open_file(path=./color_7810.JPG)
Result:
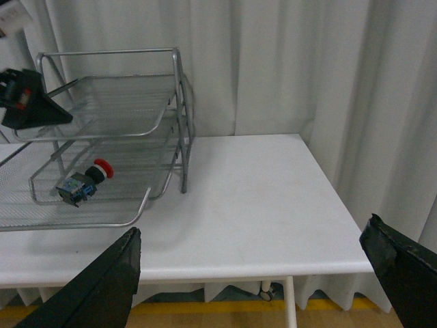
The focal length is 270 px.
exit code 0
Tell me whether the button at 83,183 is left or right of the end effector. left
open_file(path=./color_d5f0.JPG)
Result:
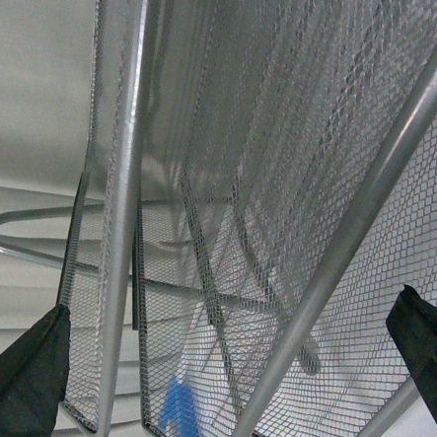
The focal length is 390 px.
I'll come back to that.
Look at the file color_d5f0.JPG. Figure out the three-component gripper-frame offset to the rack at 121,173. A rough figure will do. left: 0.03 meters, then up: 0.03 meters, then forward: 0.03 meters
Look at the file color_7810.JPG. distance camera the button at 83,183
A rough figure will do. 0.40 meters
